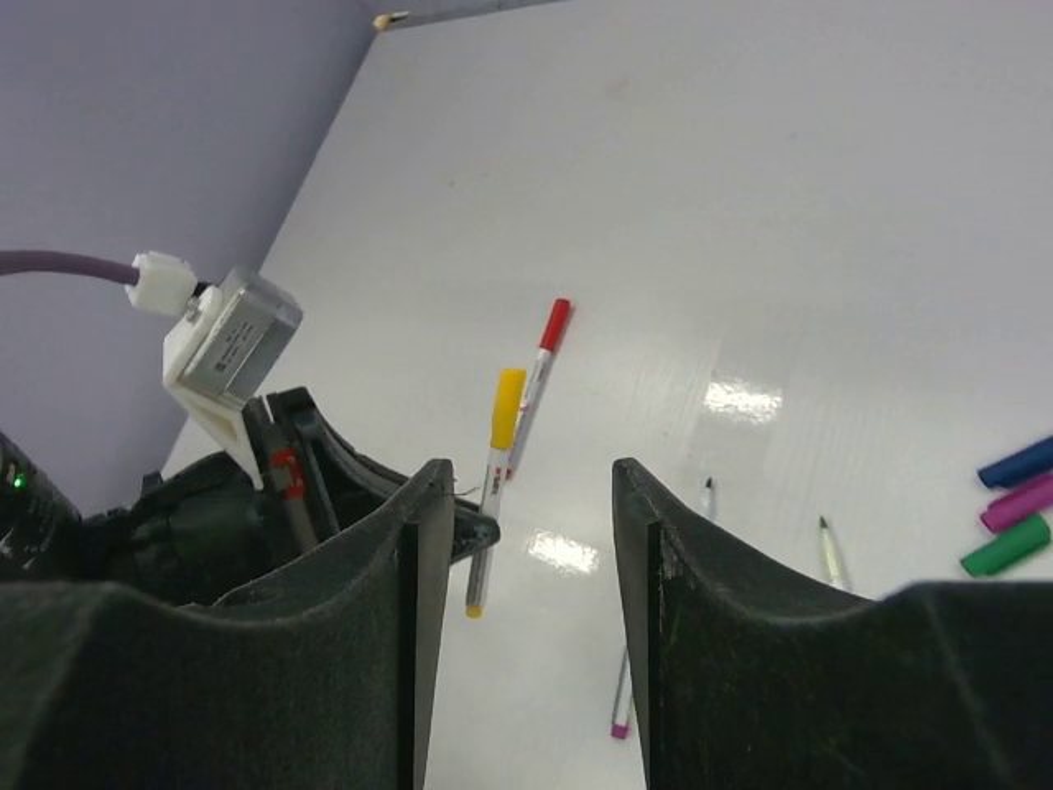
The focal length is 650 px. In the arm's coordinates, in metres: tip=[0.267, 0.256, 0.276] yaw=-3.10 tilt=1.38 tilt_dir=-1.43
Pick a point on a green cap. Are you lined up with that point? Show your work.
Green cap: at (1029, 535)
Going straight down, the gripper lands at: (762, 615)
Gap right in the image ≈ 0.129 m
Gap up in the image ≈ 0.025 m
Image right, in the arm's axes = (cos(yaw), sin(yaw)) = (cos(-3.10), sin(-3.10)) = (-0.999, -0.042)
Image up, in the arm's axes = (-sin(yaw), cos(yaw)) = (0.042, -0.999)
Move = gap right × image right + gap up × image up = 0.129 × (-0.999, -0.042) + 0.025 × (0.042, -0.999) = (-0.128, -0.030) m
Goal = tip + move = (0.267, 0.256) + (-0.128, -0.030) = (0.139, 0.226) m
Distance to move = √((-0.128)² + (-0.030)²) = 0.131 m
Lined up (within 0.02 m)? 0.131 ≥ 0.02, so no
